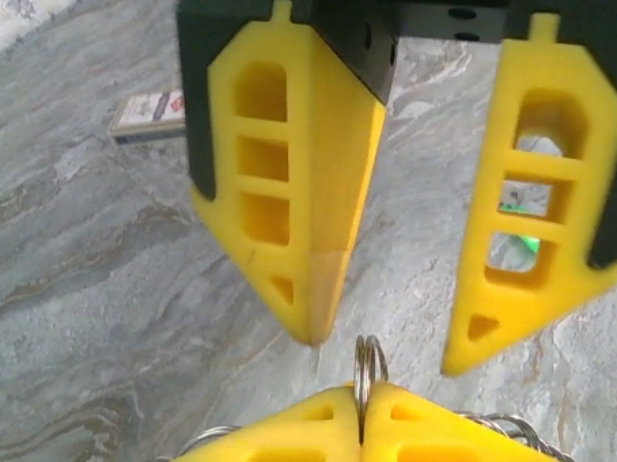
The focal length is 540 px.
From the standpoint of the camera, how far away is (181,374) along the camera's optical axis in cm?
30.4

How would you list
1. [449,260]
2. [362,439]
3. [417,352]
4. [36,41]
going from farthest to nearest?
[36,41], [449,260], [417,352], [362,439]

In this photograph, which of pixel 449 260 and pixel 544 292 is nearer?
pixel 544 292

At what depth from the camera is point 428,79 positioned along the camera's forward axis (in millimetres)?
471

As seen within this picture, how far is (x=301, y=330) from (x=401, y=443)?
0.126 feet

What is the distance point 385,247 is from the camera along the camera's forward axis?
1.122 feet

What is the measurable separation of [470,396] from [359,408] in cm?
20.5

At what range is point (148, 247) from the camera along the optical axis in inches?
14.90

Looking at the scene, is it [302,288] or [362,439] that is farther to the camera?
[302,288]

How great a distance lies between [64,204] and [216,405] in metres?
0.229

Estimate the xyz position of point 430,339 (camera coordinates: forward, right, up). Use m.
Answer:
(0.291, 0.067, -0.059)

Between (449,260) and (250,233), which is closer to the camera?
(250,233)

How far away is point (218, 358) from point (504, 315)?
0.241 m

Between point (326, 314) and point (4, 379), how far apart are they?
28.3cm

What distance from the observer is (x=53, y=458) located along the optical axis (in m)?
0.283

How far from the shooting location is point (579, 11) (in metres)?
0.070

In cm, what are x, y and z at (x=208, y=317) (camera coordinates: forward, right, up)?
(32.8, -5.9, -5.2)

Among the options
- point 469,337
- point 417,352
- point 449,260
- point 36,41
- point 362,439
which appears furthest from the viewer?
point 36,41

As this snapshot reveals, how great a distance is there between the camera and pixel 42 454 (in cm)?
28.6

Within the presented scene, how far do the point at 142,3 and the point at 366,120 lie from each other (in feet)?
2.208

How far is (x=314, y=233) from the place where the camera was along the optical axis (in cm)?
9.9

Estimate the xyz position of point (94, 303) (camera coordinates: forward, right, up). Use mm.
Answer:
(352, -136, -46)

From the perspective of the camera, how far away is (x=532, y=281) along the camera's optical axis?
3.48 inches
